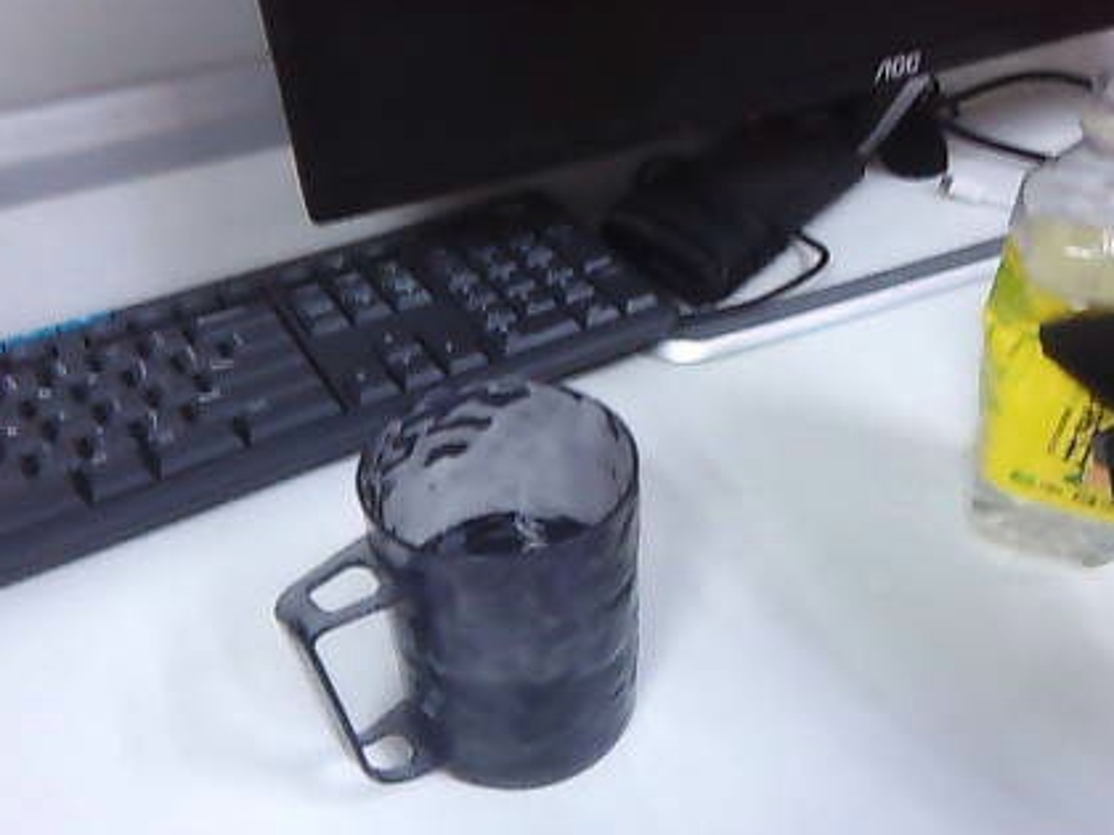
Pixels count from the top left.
Operator: gripper aperture needed for the cup located at (499, 491)? A rough figure will do. Don't use digits.
Robot: nine centimetres
Operator: What is the distance between the bottle located at (1107, 213) and the cup located at (499, 491), measured point to point? A rough figure will do. Don't use digits.
Robot: twenty centimetres
